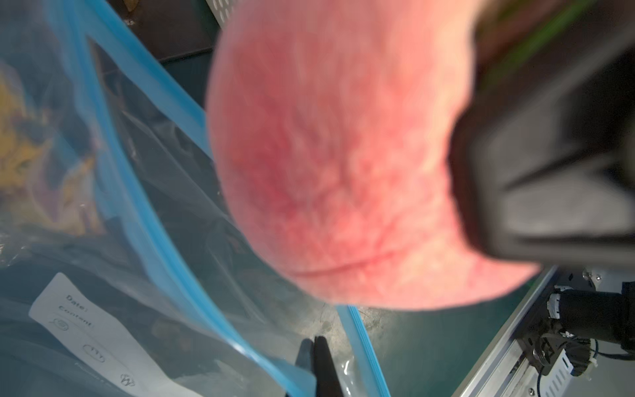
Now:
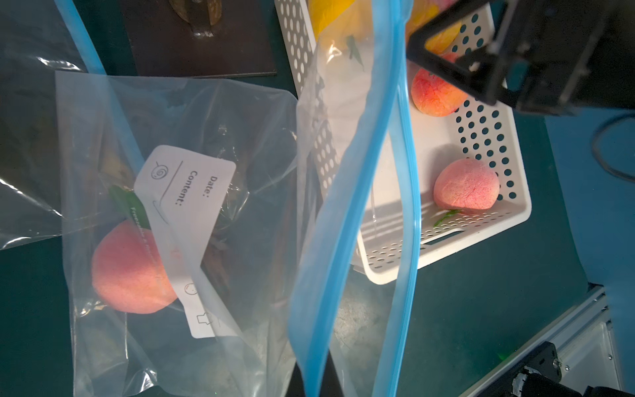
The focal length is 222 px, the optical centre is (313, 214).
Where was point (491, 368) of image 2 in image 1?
[522, 299]
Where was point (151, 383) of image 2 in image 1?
out of view
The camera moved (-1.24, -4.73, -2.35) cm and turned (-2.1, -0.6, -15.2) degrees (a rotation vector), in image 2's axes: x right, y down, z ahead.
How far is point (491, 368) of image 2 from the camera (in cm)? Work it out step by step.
In image 1: (522, 299)
Lens distortion: small, but non-square pixels can throw off triangulation
Depth ≈ 35.9 cm
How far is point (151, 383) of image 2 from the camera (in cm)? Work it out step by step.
In image 1: out of view, so can't triangulate
Depth ≈ 21.2 cm
